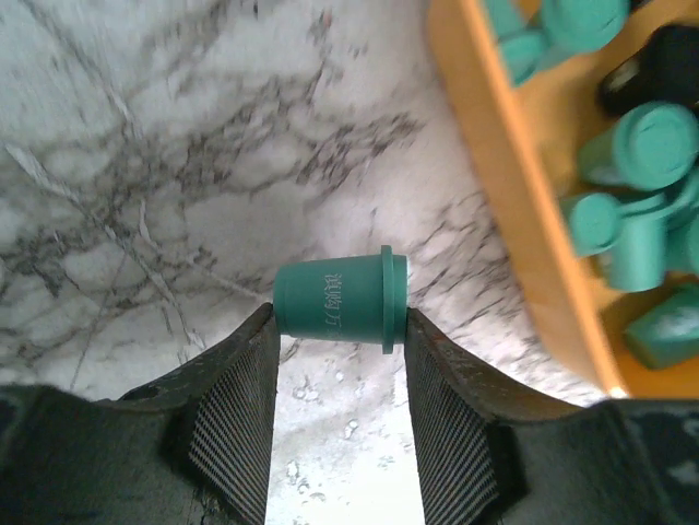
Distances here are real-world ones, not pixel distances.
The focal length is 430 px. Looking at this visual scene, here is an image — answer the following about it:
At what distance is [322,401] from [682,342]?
0.173 meters

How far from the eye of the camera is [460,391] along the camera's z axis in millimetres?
79

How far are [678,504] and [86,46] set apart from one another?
0.820ft

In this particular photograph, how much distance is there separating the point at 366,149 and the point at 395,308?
0.106 meters

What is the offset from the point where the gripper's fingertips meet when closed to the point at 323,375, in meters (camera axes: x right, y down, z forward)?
(-0.006, 0.037, 0.060)

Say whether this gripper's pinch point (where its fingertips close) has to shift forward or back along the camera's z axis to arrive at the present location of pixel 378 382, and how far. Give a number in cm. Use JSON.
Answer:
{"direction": "forward", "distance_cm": 6.3}

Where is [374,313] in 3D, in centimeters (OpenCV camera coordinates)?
(0.8, 1.5, 13.1)

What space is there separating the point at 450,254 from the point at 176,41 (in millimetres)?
168

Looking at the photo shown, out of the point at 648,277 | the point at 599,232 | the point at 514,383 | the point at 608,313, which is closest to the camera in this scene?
the point at 514,383

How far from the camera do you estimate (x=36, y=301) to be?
0.194 m

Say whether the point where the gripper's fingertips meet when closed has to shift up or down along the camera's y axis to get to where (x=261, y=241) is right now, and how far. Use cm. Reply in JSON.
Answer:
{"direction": "up", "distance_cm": 2.9}

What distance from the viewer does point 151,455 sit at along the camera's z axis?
2.03 inches

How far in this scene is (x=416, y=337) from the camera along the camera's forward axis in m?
0.123

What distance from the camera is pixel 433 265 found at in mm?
216

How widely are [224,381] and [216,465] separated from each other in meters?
0.016

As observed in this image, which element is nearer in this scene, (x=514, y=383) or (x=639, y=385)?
(x=514, y=383)

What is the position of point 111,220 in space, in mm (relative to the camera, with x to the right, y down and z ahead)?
(-110, -20, 198)

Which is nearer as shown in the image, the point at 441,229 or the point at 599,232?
the point at 599,232

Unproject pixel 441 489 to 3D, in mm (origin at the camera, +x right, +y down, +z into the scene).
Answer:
(20, 49, 92)

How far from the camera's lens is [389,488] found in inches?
8.40

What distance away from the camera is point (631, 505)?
0.119 feet

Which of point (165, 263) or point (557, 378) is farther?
point (557, 378)

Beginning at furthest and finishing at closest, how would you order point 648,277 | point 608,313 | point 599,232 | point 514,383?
point 608,313 → point 648,277 → point 599,232 → point 514,383

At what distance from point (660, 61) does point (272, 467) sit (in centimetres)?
25.3

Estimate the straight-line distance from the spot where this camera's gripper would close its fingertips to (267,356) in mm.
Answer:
40

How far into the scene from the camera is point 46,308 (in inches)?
7.66

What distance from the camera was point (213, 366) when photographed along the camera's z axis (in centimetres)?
9.1
